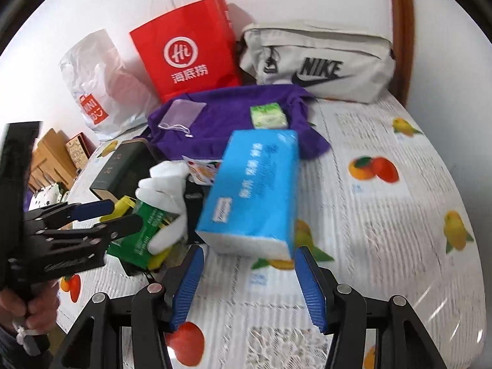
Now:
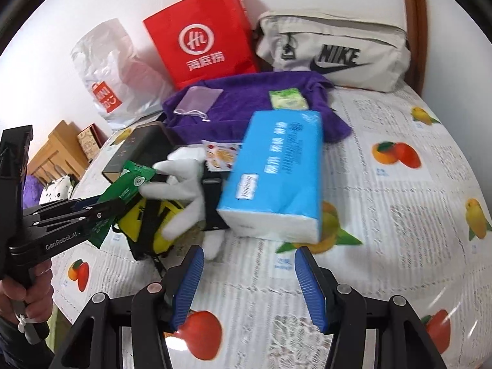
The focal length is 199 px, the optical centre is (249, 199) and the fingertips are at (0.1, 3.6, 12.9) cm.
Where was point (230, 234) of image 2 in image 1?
[210, 250]
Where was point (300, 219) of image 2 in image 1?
[271, 241]
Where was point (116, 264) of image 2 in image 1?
[106, 277]
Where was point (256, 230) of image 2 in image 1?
[232, 248]
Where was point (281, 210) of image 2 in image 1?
[252, 233]
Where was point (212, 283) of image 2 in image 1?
[194, 297]
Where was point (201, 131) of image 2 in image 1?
[183, 149]
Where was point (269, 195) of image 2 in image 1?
[243, 219]
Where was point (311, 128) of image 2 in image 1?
[286, 150]
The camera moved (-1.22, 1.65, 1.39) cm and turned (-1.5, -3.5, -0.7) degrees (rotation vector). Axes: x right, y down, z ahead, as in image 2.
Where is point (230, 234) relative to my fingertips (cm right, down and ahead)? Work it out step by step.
In image 1: (210, 250)
Lens distortion: too large to triangulate
Estimated depth ≈ 22.0 cm
Right of the camera = (x − centre x) × depth / focal length = (230 − 249) × 22.0 / 199 = -2.1 cm
Down from the camera = (y − centre y) × depth / focal length = (234 − 199) × 22.0 / 199 = 3.9 cm
Offset = (right, down, depth) − fingertips = (-2.1, 3.9, 22.0) − (0.1, 3.6, 12.9) = (-2.2, 0.3, 9.1) cm
If I closed now, would that point be between the fingertips? no
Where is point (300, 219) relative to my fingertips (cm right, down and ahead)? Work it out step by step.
In image 1: (271, 241)
Lens distortion: too large to triangulate
Estimated depth ≈ 15.6 cm
Right of the camera ≈ 4.1 cm
Down from the camera ≈ 1.7 cm
Offset = (right, down, depth) − fingertips = (4.1, 1.7, 15.6) − (0.1, 3.6, 12.9) = (4.0, -1.9, 2.7) cm
If I closed now, would that point be between the fingertips? no
